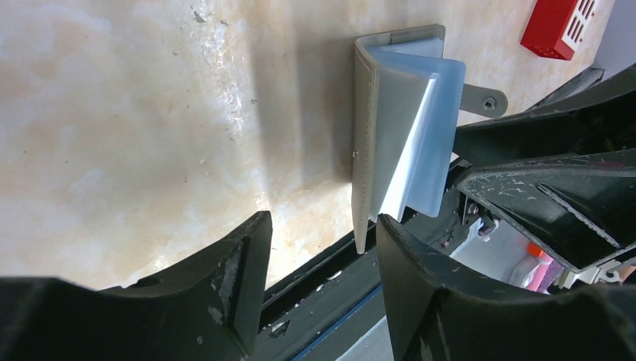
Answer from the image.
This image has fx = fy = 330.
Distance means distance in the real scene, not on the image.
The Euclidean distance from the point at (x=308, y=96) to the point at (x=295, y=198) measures 6.7 cm.
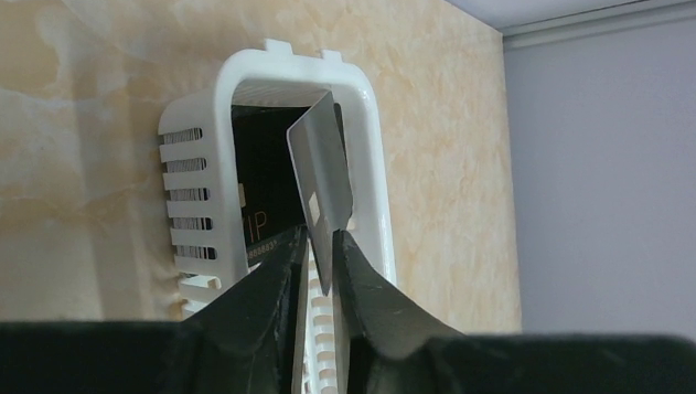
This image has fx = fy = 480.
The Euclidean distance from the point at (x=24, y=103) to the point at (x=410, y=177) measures 27.5 cm.
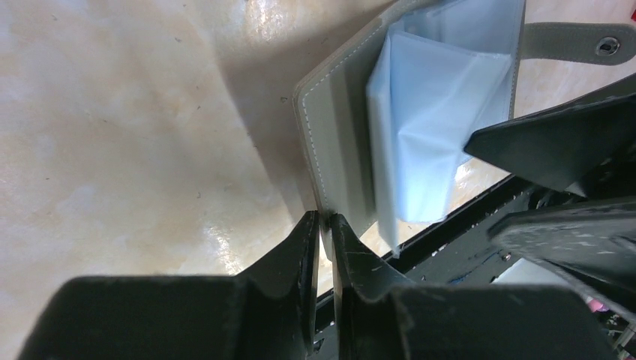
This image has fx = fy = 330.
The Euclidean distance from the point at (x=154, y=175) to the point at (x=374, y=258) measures 8.6 cm.
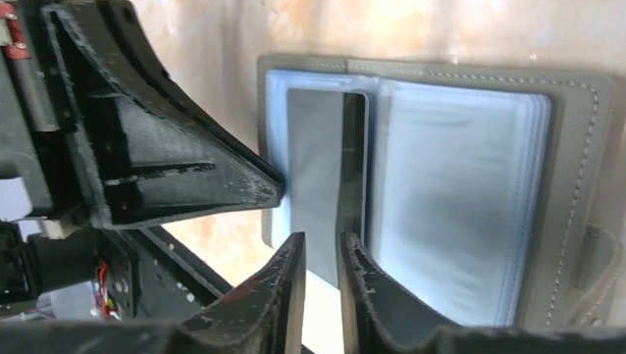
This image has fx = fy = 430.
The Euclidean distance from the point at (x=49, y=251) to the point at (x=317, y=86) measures 37.9 cm.
